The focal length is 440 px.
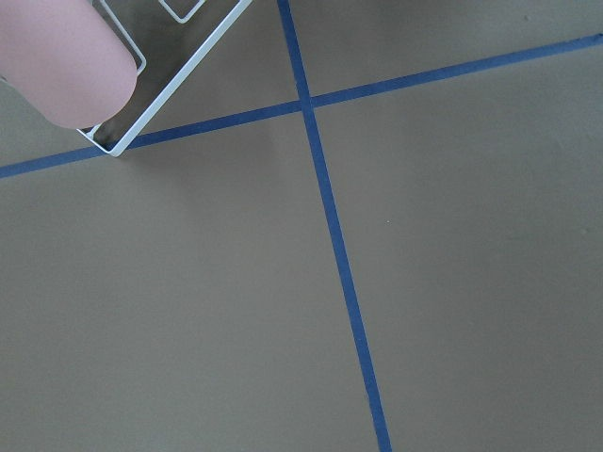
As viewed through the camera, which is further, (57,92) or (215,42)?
(215,42)

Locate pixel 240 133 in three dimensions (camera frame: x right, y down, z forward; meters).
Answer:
(-0.053, -0.082, 0.378)

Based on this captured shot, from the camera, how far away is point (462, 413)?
0.36m

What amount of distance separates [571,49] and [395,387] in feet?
1.08

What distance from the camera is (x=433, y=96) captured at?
378 millimetres

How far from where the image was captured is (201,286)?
37.0 cm

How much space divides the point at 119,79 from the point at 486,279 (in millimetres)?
323

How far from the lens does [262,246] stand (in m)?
0.37

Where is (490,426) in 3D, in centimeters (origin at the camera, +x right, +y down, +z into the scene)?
(15.5, 16.3, 36.0)

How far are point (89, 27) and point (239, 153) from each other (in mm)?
143

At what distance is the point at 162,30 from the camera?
38.0 centimetres

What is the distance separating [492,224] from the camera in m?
0.37

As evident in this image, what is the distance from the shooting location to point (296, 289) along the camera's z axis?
36.8 centimetres

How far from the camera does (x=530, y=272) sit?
0.37 meters

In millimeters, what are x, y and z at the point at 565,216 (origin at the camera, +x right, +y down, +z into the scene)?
(223, -11, 370)

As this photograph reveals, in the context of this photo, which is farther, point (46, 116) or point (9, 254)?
point (9, 254)

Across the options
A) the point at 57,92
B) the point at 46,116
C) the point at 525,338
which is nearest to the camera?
the point at 57,92

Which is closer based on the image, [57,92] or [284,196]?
[57,92]

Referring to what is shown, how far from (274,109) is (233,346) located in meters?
0.20

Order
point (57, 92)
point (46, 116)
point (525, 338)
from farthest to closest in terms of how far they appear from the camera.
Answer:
point (525, 338), point (46, 116), point (57, 92)

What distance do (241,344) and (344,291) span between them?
0.317 feet

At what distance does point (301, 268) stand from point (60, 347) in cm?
21.3

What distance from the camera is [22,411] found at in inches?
14.38
